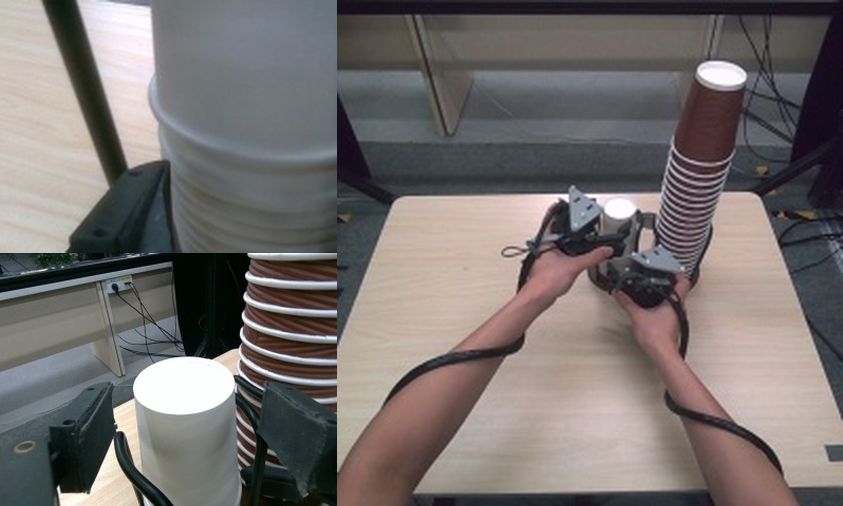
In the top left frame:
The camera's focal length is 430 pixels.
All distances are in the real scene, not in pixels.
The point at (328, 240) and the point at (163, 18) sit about 6.7 centimeters from each other.
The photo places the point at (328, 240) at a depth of 10.2 centimeters.
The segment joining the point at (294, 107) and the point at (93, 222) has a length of 4.5 centimeters.
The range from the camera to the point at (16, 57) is 32.7 centimeters.
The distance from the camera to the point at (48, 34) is 35.8 centimeters.
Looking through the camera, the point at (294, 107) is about 8.6 centimeters away.
